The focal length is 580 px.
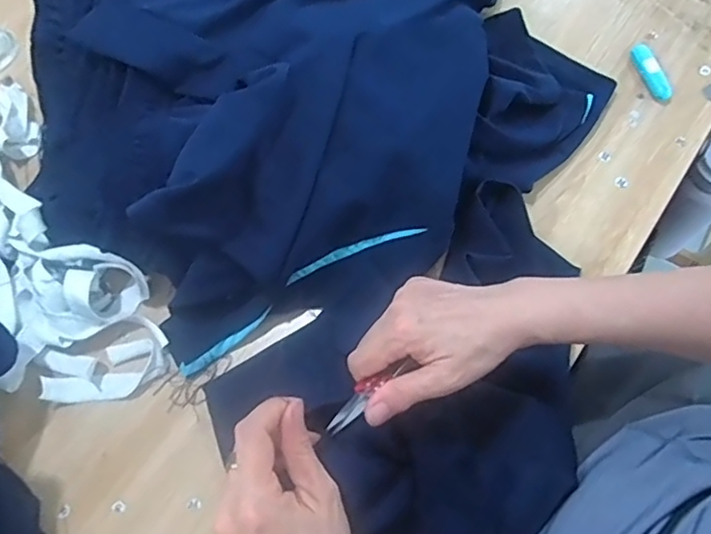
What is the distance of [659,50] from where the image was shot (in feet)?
1.936

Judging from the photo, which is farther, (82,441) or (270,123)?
(82,441)

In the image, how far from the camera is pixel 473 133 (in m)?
0.533

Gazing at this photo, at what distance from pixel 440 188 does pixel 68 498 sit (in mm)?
409

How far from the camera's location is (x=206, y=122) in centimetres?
43.4

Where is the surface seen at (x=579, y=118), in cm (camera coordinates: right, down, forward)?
(22.1, -14.6, 55.7)

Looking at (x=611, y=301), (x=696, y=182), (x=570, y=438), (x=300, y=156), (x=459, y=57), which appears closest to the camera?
(x=611, y=301)

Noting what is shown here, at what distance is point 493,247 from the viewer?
514 mm

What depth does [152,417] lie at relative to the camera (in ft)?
1.708

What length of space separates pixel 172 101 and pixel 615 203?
41.5cm

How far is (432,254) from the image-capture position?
518 millimetres

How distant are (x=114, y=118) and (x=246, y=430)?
293mm

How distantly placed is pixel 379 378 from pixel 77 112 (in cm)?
33.8

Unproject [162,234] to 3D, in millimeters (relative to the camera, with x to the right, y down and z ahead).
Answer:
(-151, -26, 465)

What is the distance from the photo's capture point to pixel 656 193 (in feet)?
1.803

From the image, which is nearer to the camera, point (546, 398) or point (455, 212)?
point (546, 398)

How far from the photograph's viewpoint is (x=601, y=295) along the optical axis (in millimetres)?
377

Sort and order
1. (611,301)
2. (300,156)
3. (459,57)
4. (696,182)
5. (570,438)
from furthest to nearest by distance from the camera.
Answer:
(696,182), (459,57), (300,156), (570,438), (611,301)

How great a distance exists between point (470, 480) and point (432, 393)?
0.091m

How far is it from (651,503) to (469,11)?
429mm

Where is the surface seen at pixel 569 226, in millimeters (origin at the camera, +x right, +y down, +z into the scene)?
(203, -38, 541)

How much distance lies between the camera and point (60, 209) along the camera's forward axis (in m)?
0.531
